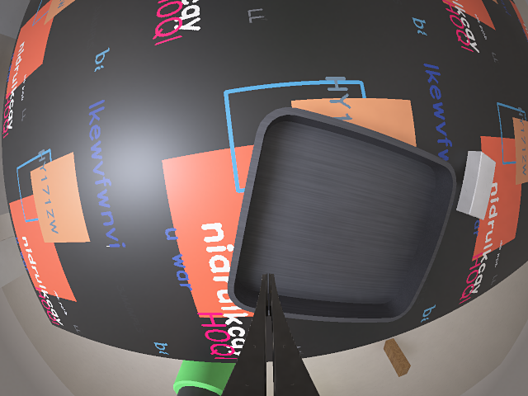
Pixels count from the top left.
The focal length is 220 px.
What's the 3D distance the block at (476, 185) to the tray at (337, 219), in metres? Just the number. -> 0.170
Estimate depth: pixel (278, 21). Use metres. Just the number. -> 0.155
Please tell me the depth of the tray at (337, 219) as seen from the camera. Use metres. Just the number. -> 0.183
Pixel (351, 31) from pixel (388, 211), distance, in metres? Just the number. -> 0.178
How far is the block at (476, 185) from where the picture was taken, in metres? Just the number. -> 0.155
distance camera pixel (292, 108)
Use metres. Just the number. -> 0.142
Need the farther of pixel (113, 215) and pixel (351, 31) from the camera. -> pixel (113, 215)
